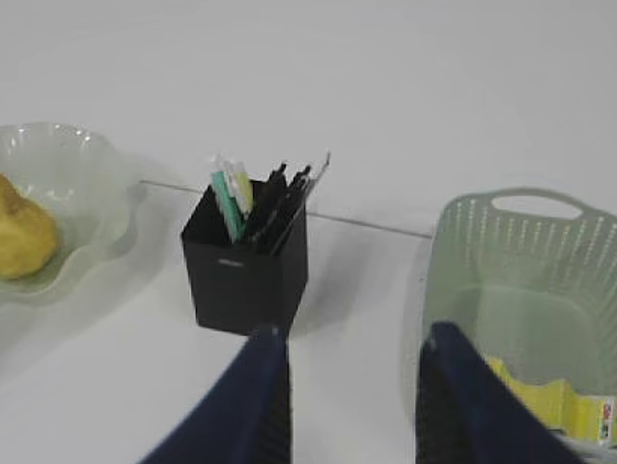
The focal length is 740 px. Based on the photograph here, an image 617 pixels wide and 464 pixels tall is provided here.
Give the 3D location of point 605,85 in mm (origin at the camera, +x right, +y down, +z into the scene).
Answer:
(337, -166, 814)

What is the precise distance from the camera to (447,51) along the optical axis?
87.3 centimetres

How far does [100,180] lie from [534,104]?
46.0 cm

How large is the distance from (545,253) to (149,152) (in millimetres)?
401

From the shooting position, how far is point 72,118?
80.0 cm

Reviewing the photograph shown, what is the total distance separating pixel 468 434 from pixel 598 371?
516 millimetres

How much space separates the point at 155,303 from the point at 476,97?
41.8cm

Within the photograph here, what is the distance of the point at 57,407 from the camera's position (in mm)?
556

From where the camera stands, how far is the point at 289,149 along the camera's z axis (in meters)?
0.752

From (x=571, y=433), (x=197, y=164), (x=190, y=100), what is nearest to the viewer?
(x=571, y=433)

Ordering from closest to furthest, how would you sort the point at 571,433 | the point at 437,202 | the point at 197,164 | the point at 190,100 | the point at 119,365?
the point at 571,433
the point at 119,365
the point at 437,202
the point at 197,164
the point at 190,100

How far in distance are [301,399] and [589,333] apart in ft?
0.759

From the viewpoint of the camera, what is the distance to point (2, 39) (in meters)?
0.917

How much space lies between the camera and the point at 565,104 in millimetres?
790

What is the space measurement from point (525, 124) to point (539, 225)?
0.747 feet

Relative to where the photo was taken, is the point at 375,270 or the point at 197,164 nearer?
the point at 375,270

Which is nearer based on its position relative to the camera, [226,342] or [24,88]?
[226,342]

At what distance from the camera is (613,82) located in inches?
32.12

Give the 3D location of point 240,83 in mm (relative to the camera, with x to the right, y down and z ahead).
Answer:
(-78, -169, 840)

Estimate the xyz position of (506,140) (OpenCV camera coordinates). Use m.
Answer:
(0.205, -0.094, 0.752)

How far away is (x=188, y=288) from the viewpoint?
0.628 m

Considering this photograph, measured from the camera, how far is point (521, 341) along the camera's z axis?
577mm
